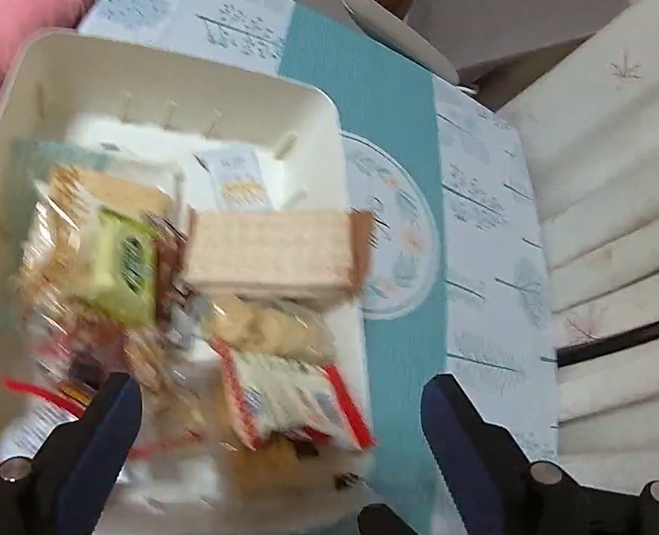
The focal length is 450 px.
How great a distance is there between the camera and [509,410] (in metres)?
0.465

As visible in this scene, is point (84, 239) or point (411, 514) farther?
point (411, 514)

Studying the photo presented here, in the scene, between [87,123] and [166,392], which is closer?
[166,392]

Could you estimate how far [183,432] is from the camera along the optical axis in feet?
0.739

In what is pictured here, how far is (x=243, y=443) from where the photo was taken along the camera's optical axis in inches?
8.39

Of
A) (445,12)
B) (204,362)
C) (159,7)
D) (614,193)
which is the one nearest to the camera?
(204,362)

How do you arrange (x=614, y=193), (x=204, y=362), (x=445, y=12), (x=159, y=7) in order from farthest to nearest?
(x=445, y=12) > (x=614, y=193) > (x=159, y=7) > (x=204, y=362)

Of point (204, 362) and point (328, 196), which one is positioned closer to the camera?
point (204, 362)

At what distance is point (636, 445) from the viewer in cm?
42.6

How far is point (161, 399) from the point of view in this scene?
228 mm

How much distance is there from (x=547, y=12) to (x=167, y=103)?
694 millimetres

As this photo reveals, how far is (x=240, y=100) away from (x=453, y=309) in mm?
299

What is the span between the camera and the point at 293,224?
295 mm

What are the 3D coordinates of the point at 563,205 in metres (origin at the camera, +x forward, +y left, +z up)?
(0.629, -0.368, 0.094)

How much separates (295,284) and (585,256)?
1.522 feet

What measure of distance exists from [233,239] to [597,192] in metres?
0.534

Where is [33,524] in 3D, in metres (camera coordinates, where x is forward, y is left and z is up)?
(0.058, 0.052, -0.047)

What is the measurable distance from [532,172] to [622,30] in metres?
0.293

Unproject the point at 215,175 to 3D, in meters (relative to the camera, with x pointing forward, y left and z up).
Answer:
(0.349, 0.091, 0.075)

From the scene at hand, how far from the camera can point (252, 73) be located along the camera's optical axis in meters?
0.317

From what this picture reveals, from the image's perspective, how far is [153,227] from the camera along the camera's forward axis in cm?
28.4

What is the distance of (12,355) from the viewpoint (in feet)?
0.728

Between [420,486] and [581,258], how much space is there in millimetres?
388
